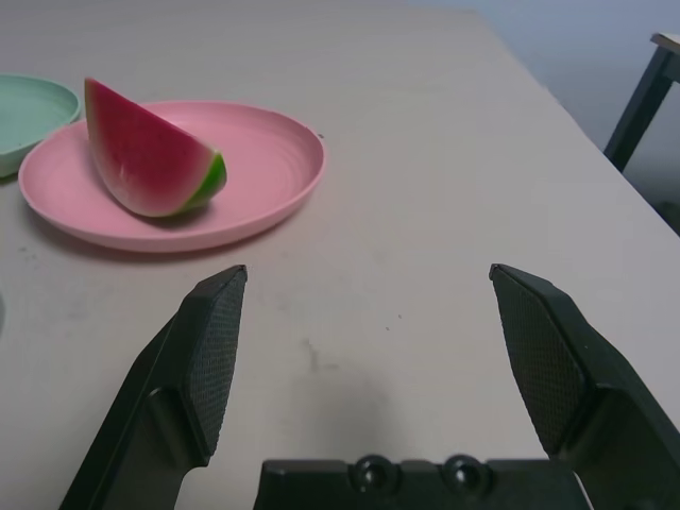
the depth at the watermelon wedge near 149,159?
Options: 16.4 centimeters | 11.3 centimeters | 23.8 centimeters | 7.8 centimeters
23.8 centimeters
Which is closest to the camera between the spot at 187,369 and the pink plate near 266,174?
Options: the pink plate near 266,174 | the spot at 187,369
the spot at 187,369
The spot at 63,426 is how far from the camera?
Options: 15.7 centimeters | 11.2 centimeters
15.7 centimeters
